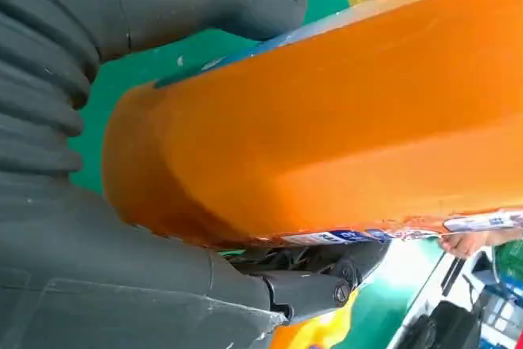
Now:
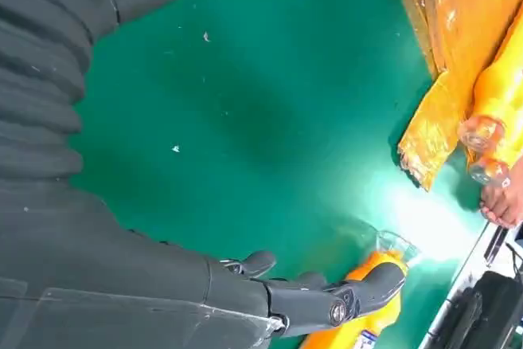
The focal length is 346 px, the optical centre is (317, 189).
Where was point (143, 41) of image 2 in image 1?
[120, 60]
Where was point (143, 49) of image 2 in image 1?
[119, 66]
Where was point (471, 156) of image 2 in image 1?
hidden
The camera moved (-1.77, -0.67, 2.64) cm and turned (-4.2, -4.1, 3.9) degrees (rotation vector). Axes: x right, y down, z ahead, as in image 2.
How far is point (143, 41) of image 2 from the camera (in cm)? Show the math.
Same point in image 1: (120, 60)
Lens distortion: small
With the camera's turn undone = (120, 60) rotated by (4.2, 4.1, -3.9) degrees = (138, 49)
Parallax in y = 49 - 41 = 8 px, too small to triangulate
Depth by eye: about 20.2 cm
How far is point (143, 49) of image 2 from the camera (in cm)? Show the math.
Same point in image 1: (119, 66)
Lens distortion: small
With the camera's turn undone = (119, 66) rotated by (4.2, 4.1, -3.9) degrees = (137, 55)
Parallax in x = 137 - 143 = -6 px, too small to triangulate
Depth by eye: about 20.3 cm
